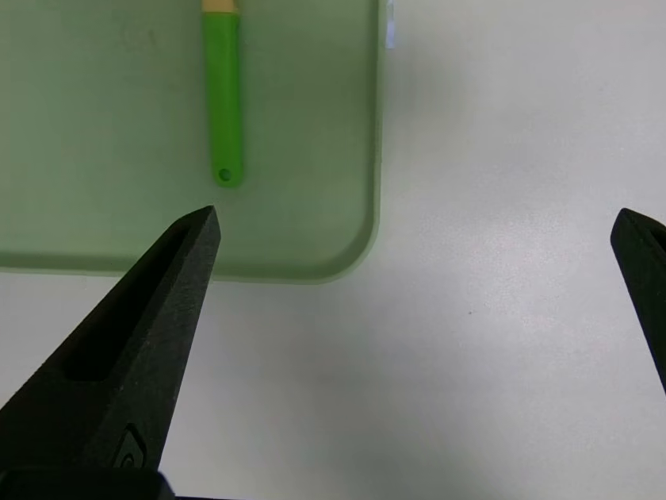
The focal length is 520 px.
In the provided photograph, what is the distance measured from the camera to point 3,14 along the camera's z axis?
25.0 cm

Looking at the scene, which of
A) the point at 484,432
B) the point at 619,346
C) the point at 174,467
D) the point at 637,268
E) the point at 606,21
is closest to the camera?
the point at 637,268

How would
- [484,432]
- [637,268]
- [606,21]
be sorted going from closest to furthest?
[637,268]
[606,21]
[484,432]

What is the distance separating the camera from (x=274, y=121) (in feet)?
0.812

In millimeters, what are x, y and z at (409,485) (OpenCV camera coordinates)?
(44, 134, 291)

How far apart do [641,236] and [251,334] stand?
0.215 metres

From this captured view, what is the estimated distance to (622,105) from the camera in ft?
0.746

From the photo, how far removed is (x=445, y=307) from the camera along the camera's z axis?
10.31 inches

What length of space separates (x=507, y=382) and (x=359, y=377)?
3.12 inches

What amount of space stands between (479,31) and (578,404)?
0.197 metres

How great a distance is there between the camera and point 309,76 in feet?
0.788

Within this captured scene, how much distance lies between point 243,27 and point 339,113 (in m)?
0.059

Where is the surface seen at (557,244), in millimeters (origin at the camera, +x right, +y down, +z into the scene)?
(111, -3, 247)

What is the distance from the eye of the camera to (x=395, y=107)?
240mm

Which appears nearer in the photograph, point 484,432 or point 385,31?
point 385,31

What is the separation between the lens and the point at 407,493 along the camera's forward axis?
293 millimetres

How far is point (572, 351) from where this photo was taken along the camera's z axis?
0.851ft

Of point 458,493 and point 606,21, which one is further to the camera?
point 458,493

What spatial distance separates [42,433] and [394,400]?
23.1cm

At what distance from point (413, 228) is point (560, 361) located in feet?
0.346

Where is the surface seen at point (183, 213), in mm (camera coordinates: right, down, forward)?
(-74, -19, 264)

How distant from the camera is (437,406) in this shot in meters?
0.277

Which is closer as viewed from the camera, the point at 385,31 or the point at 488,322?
the point at 385,31
